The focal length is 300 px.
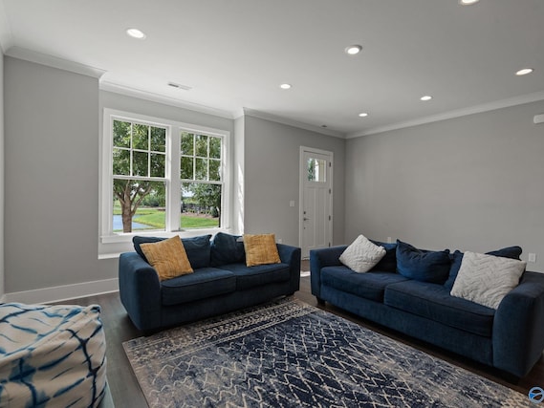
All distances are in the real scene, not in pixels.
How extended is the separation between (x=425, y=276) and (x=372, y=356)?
1032 mm

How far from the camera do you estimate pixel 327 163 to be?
660 centimetres

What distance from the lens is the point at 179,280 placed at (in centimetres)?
294

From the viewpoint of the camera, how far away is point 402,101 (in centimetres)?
462

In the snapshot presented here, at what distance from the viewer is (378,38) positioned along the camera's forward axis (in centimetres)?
286

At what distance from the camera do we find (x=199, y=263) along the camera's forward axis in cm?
351

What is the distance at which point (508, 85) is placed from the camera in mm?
3893

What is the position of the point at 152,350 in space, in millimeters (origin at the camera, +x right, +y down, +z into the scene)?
(-980, 1203, 2483)

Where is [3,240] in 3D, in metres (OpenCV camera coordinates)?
(-2.87, 0.39, 3.28)

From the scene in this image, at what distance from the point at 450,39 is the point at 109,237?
4.70 m

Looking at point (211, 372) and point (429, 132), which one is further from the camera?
point (429, 132)

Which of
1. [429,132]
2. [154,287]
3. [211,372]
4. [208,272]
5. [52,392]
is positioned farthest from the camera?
[429,132]

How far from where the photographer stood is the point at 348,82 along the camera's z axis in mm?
3935

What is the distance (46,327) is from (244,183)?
14.7ft

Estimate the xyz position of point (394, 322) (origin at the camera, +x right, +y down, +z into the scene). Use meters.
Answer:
(1.12, 1.09, 2.70)

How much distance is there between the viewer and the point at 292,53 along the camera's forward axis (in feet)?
10.5

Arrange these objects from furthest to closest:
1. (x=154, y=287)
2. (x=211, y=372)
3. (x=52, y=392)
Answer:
(x=154, y=287)
(x=211, y=372)
(x=52, y=392)

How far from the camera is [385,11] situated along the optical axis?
2464 mm

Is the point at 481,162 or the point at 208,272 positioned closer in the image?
the point at 208,272

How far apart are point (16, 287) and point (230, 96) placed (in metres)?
3.57

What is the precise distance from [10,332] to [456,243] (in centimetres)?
579

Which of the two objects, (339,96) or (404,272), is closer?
(404,272)

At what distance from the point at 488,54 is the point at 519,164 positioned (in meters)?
2.17
